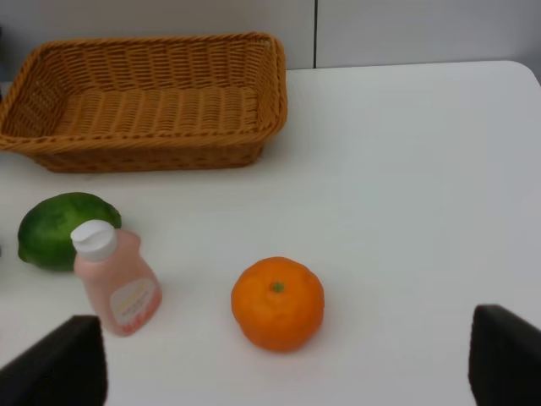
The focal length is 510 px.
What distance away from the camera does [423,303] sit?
425mm

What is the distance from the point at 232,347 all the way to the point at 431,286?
173mm

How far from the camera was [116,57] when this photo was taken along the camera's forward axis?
0.597 meters

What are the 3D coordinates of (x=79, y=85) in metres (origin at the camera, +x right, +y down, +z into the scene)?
(-0.230, -0.142, 0.619)

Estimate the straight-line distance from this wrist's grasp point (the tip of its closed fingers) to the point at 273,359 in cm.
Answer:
29.2

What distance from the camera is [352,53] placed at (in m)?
0.640

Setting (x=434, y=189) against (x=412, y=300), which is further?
(x=434, y=189)

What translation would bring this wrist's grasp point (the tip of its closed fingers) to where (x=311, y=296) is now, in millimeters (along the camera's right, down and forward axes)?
(26, 38, 257)

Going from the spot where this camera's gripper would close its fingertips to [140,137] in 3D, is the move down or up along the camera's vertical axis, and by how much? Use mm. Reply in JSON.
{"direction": "up", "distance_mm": 92}

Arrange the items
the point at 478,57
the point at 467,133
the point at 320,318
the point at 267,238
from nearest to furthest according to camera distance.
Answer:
the point at 320,318 → the point at 267,238 → the point at 467,133 → the point at 478,57

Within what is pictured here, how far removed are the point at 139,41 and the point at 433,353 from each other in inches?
17.56

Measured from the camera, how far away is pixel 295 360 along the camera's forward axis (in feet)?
1.300

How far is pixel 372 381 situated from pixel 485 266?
0.487 feet

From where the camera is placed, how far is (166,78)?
61.4 centimetres

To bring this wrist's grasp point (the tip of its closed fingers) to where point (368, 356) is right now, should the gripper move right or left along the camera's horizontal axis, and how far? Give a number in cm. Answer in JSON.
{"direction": "right", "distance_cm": 7.1}

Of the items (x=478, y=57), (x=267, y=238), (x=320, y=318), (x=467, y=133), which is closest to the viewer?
(x=320, y=318)

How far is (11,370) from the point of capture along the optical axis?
9.2 cm

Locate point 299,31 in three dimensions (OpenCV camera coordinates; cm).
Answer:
(3.2, -20.5, 61.4)

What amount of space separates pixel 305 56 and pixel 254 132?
20.6 centimetres

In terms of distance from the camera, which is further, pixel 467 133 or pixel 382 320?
pixel 467 133

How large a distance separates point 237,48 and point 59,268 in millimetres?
313

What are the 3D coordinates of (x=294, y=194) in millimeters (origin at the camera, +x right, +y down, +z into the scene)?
(22, -9, 513)

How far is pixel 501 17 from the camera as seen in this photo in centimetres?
60.7

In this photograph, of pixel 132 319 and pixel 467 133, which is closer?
pixel 132 319

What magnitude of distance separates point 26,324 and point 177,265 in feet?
0.425

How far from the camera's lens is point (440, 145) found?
0.553 metres

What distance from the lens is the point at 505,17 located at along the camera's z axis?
23.88 inches
